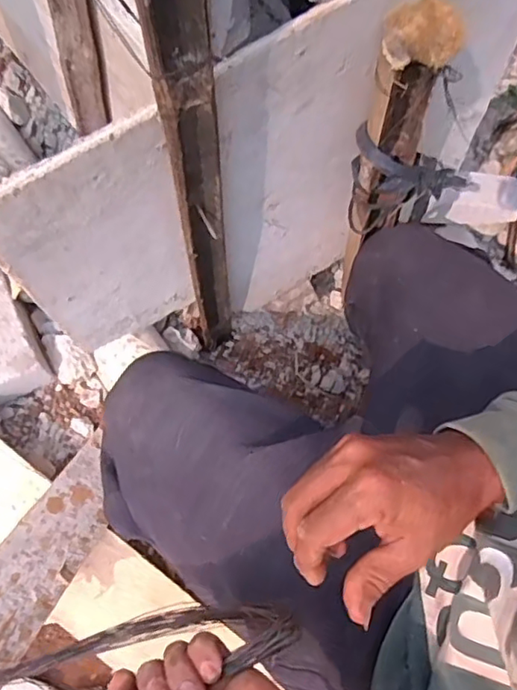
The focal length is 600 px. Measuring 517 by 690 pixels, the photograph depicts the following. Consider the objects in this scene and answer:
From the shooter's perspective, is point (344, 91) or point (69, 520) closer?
point (344, 91)

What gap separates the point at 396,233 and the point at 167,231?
0.962 ft

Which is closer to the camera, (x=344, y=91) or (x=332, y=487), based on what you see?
(x=332, y=487)

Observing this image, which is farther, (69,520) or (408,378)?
(69,520)

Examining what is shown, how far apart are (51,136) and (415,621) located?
0.744 m

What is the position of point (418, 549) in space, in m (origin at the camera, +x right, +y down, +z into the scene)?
(0.088, 0.114, 0.317)

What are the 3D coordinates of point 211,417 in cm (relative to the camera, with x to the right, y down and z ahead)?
(-4.0, 6.6, 51.5)

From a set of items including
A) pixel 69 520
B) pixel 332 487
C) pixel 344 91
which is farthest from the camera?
pixel 69 520

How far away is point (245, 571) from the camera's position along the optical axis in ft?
1.470

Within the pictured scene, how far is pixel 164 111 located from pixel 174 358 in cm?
25.8

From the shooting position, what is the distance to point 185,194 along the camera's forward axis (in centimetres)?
45.9

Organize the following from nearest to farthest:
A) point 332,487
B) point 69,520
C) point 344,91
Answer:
1. point 332,487
2. point 344,91
3. point 69,520

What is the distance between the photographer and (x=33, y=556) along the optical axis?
56.1 cm

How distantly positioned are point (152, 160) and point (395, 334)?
0.285 meters

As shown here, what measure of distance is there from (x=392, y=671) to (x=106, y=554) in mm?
347

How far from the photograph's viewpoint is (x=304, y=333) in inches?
32.86

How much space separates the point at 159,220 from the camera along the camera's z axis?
0.495 m

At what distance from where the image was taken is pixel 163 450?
0.499m

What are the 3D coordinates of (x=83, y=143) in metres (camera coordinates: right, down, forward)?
(-0.106, -0.120, 0.380)

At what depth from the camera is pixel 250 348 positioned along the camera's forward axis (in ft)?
2.598

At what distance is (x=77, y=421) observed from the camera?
691 mm

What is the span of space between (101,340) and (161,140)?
10.23 inches

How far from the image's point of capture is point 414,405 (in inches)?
20.85
